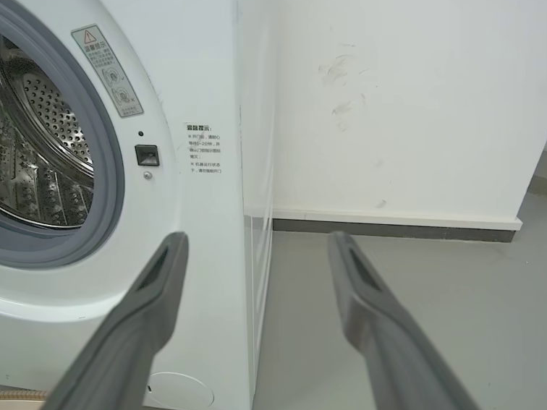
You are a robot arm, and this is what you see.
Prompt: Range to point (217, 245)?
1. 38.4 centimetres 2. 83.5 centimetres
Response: 1. 38.4 centimetres

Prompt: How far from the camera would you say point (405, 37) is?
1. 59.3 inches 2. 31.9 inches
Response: 2. 31.9 inches

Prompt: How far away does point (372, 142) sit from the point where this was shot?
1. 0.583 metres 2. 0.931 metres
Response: 2. 0.931 metres

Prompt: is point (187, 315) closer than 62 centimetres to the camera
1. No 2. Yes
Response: 2. Yes

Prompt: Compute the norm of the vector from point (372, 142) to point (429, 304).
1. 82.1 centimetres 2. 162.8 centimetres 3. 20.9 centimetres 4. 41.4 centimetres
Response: 4. 41.4 centimetres

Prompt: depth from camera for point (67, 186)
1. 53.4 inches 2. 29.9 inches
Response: 2. 29.9 inches

